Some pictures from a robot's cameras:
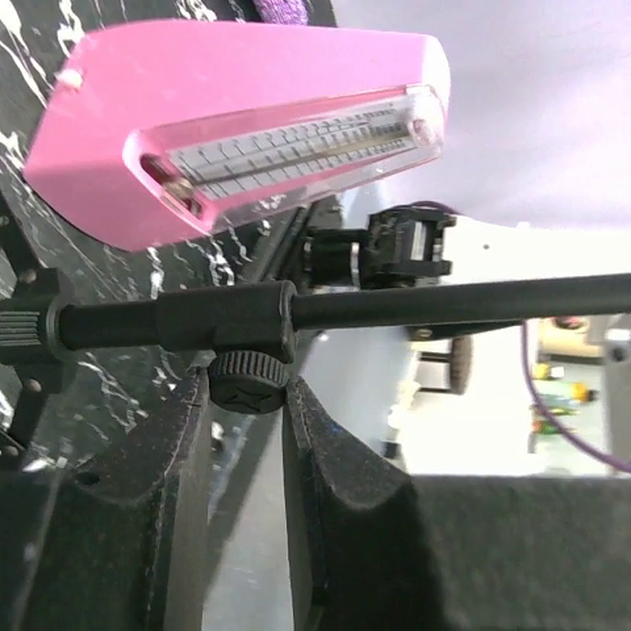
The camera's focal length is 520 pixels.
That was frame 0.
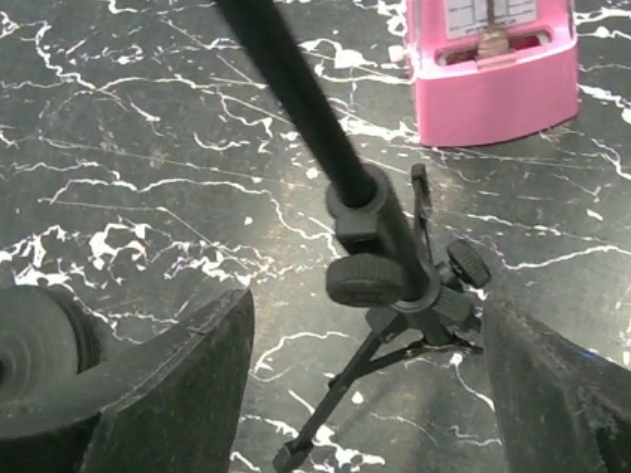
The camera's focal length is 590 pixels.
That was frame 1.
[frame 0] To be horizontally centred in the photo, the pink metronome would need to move right.
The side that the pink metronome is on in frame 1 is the right.
